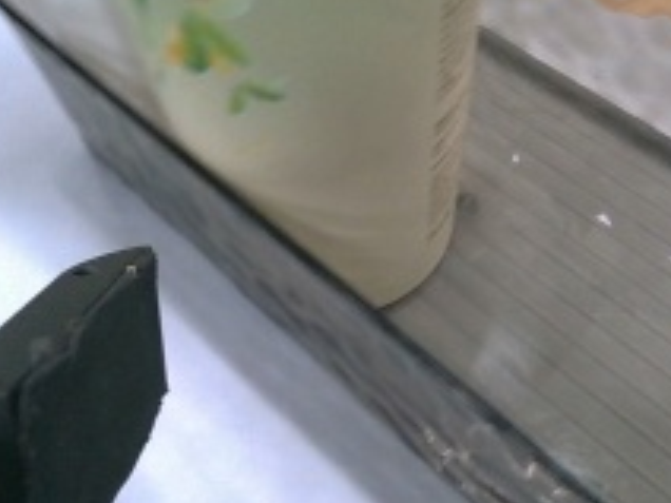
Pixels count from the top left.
Out of point (194, 283) and point (580, 397), the one further from the camera is point (194, 283).
Between point (257, 74) and point (425, 219), the one closer to the camera is point (257, 74).
The distance between the lens and point (451, 381) is 13.1 centimetres.
The range from the camera to point (533, 26) is 26.3 centimetres.
